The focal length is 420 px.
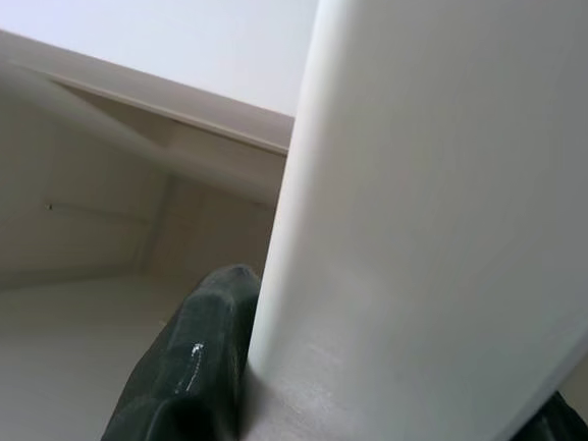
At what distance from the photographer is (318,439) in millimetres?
67

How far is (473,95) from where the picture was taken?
0.166ft

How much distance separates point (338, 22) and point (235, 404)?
60mm

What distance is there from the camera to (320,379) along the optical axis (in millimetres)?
63

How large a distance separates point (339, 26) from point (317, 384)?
0.169 feet

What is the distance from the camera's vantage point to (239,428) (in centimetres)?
7.1

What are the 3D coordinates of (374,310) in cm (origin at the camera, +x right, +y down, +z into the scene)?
(1.1, 1.2, 5.8)

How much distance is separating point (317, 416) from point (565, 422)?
0.036 metres

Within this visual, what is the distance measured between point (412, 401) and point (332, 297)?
2.0 cm

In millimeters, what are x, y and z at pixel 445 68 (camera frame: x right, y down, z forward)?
(18, -18, 50)

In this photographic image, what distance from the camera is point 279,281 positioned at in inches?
2.39

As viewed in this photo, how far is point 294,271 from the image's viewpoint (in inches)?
2.35

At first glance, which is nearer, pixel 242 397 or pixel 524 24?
pixel 524 24

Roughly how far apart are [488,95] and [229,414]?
0.190 ft

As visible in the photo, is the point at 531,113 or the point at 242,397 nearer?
the point at 531,113

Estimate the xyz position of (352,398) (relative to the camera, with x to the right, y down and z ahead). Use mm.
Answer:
(9, 27, 63)

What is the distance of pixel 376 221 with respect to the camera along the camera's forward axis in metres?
0.057

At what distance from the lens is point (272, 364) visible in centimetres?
6.5

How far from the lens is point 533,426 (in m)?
0.061
